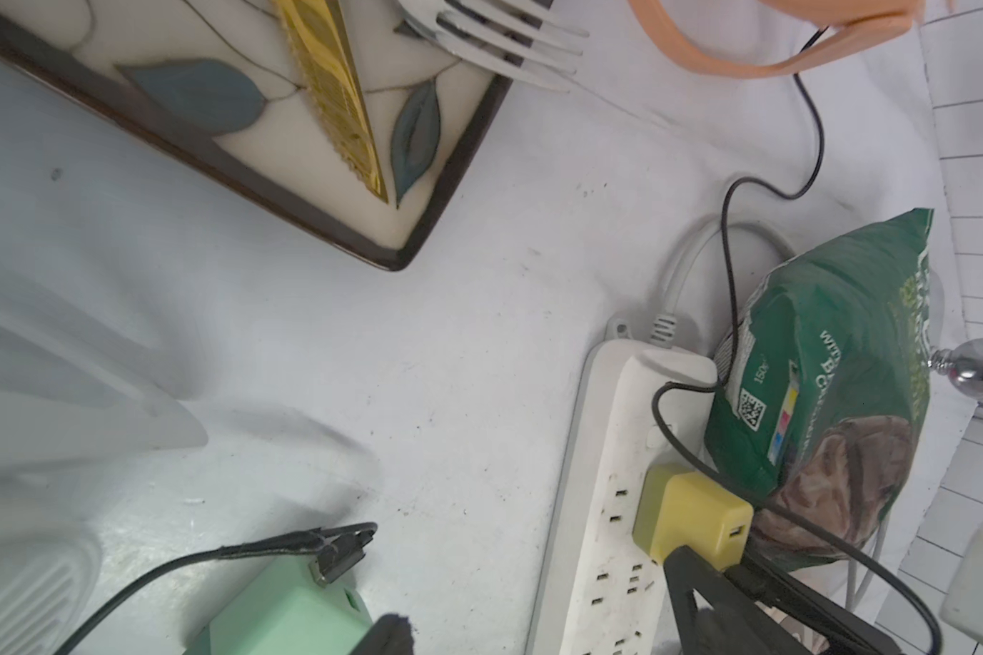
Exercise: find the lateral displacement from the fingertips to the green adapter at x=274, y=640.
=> Left 8.3 centimeters
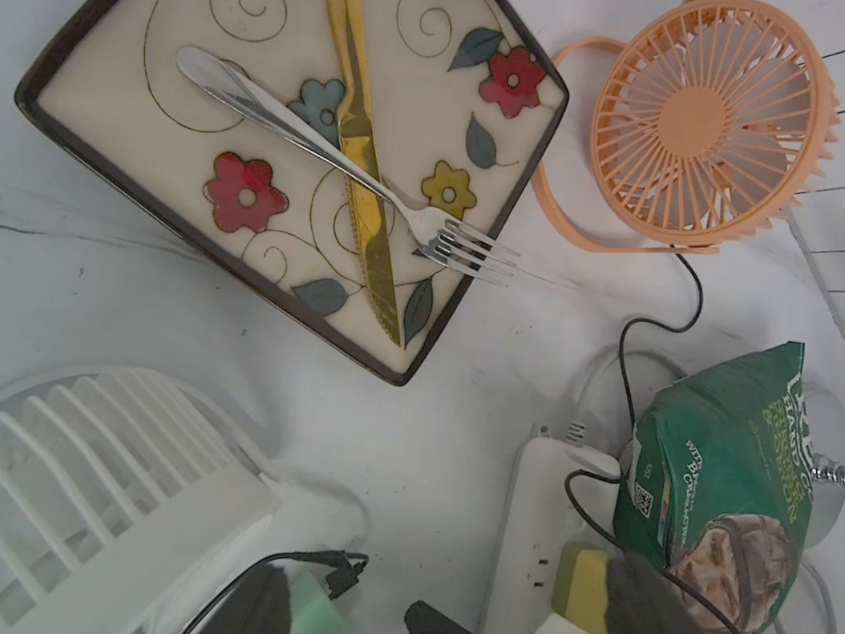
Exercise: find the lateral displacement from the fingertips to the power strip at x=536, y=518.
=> Right 7.7 centimeters
